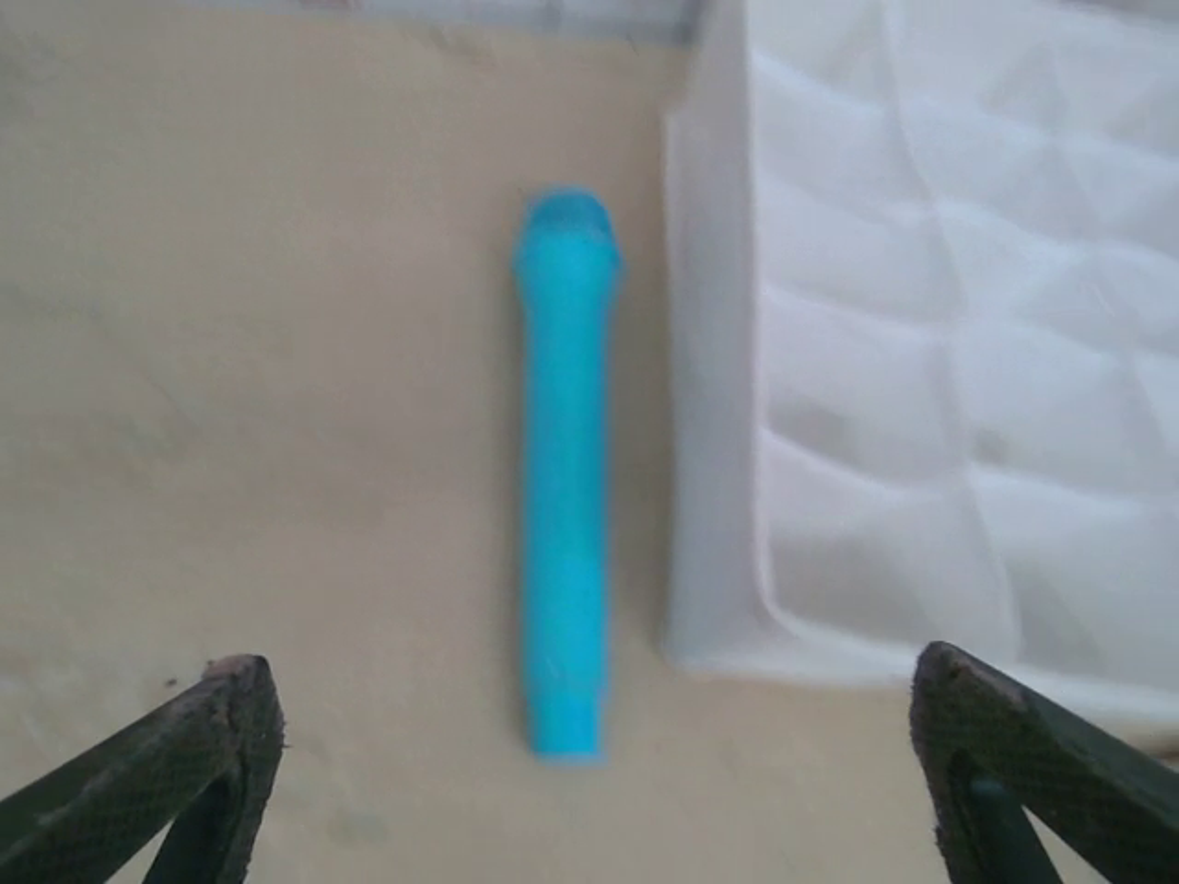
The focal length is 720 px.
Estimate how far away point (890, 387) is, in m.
0.26
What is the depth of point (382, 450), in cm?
29.8
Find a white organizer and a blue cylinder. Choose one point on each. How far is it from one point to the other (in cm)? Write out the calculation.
White organizer: pixel (923, 192), depth ≈ 30.6 cm
Blue cylinder: pixel (566, 256), depth ≈ 30.0 cm
Gap in the image plane ≈ 15.6 cm
Depth gap = 30.6 - 30.0 = 0.6 cm
Distance = √(gap in the image plane² + depth gap²) = √(15.6² + 0.6²) = 15.6 cm
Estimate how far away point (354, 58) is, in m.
0.38
